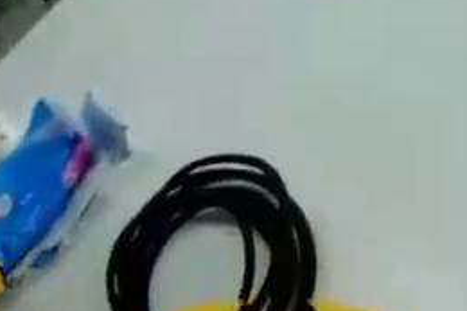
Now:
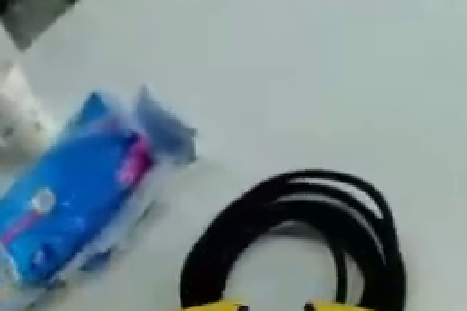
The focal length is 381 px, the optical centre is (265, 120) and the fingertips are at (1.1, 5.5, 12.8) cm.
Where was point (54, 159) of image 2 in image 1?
[9, 165]
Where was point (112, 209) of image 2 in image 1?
[59, 207]
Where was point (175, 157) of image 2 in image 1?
[110, 154]
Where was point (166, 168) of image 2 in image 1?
[103, 165]
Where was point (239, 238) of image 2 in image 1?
[166, 226]
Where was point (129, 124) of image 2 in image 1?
[73, 127]
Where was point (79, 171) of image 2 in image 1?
[32, 175]
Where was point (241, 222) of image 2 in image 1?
[168, 210]
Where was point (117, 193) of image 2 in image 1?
[63, 192]
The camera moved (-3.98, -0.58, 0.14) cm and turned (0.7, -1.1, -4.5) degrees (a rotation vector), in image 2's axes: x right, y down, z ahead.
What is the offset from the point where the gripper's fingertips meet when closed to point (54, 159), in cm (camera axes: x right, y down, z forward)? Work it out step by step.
In image 1: (9, 165)
Lens distortion: too large to triangulate
Depth ≈ 24.2 cm
Right of the camera ≈ -15.1 cm
Down from the camera ≈ 2.7 cm
From the fingertips = (right, down, depth) - fingertips = (-15.1, 2.7, 24.2) - (1.1, 5.5, 12.8) = (-16.2, -2.8, 11.4) cm
Would the fingertips close on that exact spot? no
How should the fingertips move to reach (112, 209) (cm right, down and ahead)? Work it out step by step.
In image 1: (59, 207)
Lens distortion: too large to triangulate
Depth ≈ 22.4 cm
Right of the camera ≈ -9.8 cm
Down from the camera ≈ 5.6 cm
From the fingertips = (right, down, depth) - fingertips = (-9.8, 5.6, 22.4) - (1.1, 5.5, 12.8) = (-10.9, 0.1, 9.6) cm
Would the fingertips close on that exact spot? no
